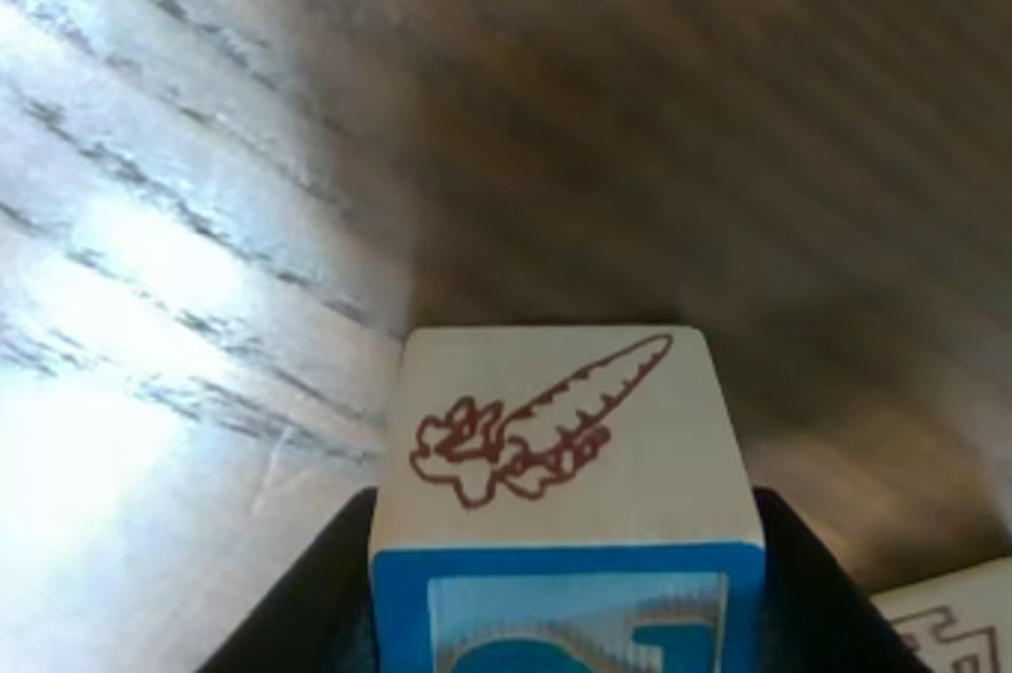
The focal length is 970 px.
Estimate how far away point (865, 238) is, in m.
0.10
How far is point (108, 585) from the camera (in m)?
0.11
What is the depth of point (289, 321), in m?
0.09
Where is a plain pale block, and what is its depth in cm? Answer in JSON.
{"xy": [983, 624], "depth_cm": 10.8}
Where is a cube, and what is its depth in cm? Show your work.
Pixel: (568, 529)
Edges: (372, 529), (761, 529)
Size in pixels = 761 - 372 = 389 px
Actual size: about 2.9 cm
Distance = focal length * actual size / size in pixels = 970 * 2.9 / 389 = 7.2 cm
